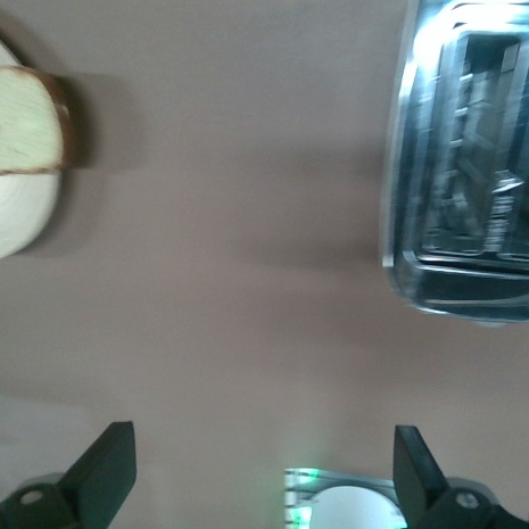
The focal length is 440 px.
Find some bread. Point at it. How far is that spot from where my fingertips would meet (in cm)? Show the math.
Where the fingertips would meet: pixel (268, 435), depth ~ 16.4 cm
Bread: pixel (15, 107), depth ~ 48.4 cm
Forward = object depth - fingertip depth = 48.4 - 16.4 = 32.0 cm
Right of the fingertips ~ -30.2 cm
Down from the fingertips ~ -24.6 cm
Straight-line distance = sqrt(forward**2 + right**2 + down**2) = sqrt(32.0**2 + (-30.2)**2 + (-24.6)**2) = 50.4 cm
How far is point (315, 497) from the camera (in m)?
0.68
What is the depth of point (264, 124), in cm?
47.9
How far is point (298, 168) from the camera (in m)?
0.49
